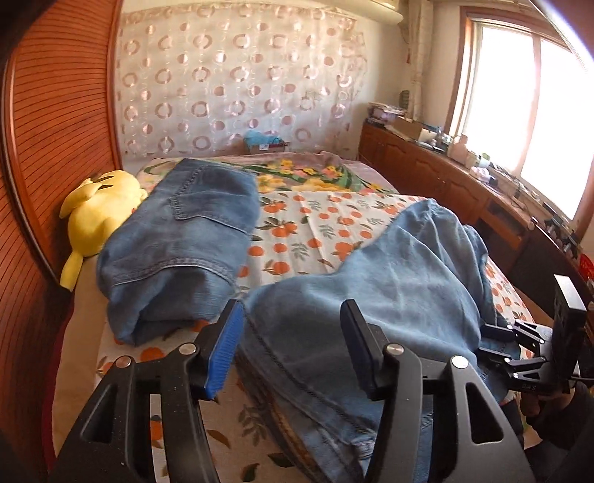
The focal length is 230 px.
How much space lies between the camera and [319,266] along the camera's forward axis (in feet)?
0.969

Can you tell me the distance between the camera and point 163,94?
1324 millimetres

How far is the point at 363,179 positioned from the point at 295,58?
1264mm

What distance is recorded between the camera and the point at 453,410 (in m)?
0.044

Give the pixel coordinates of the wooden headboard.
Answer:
[56, 111]

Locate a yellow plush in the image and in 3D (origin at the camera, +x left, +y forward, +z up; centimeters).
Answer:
[100,211], at (50.5, 44.6, 10.4)

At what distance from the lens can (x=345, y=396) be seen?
13.3cm

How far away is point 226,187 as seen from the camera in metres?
0.315

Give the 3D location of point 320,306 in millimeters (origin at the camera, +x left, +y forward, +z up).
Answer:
(-21, 164, -41)

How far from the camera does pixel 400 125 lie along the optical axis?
1.614 m

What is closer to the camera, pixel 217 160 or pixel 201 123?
pixel 217 160

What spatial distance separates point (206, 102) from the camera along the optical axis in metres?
1.496

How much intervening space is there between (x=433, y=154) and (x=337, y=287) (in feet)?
5.565

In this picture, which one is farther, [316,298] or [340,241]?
[340,241]

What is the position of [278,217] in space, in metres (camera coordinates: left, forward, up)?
(0.021, 0.368, 0.054)

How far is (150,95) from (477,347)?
2.218m

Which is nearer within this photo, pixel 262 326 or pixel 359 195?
pixel 262 326

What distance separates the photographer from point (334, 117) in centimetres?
185.3

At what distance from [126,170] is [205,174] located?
195.7 cm
